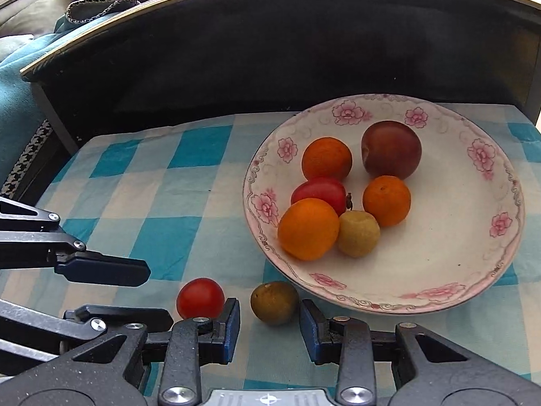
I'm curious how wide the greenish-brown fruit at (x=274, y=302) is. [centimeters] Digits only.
2.6

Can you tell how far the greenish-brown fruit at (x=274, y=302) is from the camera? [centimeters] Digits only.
15.7

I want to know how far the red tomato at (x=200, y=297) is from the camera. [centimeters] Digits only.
15.0

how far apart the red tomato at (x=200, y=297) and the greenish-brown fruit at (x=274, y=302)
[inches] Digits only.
1.5

